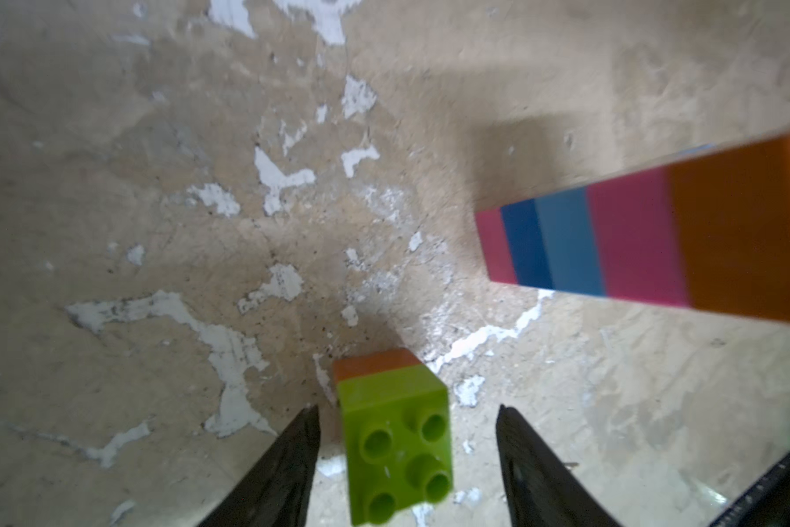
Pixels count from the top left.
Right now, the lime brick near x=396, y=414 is 15 mm from the gripper tips.
